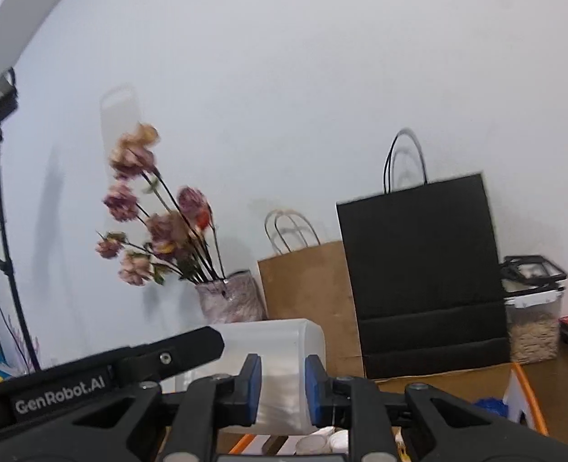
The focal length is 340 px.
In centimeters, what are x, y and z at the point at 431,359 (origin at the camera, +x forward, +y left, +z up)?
(49.0, -24.5, -20.5)

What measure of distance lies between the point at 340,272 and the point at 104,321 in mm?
907

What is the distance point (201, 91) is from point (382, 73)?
439mm

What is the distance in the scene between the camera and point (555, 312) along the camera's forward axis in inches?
15.87

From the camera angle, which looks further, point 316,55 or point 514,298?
point 316,55

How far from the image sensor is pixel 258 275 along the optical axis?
2.468ft

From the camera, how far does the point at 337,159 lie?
2.154 ft

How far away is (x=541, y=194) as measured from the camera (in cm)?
48.7

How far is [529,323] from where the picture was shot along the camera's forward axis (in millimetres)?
426

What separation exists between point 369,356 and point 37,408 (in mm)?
544

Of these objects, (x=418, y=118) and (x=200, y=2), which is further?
(x=200, y=2)

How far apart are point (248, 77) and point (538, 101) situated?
0.615m

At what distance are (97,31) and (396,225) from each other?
4.159 ft

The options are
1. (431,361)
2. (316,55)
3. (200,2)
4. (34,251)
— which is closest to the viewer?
(431,361)

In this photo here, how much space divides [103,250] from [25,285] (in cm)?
117.9

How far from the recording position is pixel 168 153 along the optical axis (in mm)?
849

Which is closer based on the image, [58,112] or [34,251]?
[58,112]

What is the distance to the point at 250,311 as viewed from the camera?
675 mm

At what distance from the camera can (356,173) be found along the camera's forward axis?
0.642 metres

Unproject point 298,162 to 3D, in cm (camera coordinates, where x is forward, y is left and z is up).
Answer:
(69.2, -3.1, 14.2)

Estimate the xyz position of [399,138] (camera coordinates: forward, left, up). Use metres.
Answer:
(0.599, -0.215, 0.180)

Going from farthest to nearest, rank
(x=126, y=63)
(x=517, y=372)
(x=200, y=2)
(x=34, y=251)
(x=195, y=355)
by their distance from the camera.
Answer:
(x=34, y=251) > (x=126, y=63) > (x=200, y=2) > (x=517, y=372) > (x=195, y=355)

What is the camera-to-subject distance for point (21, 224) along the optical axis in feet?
4.451
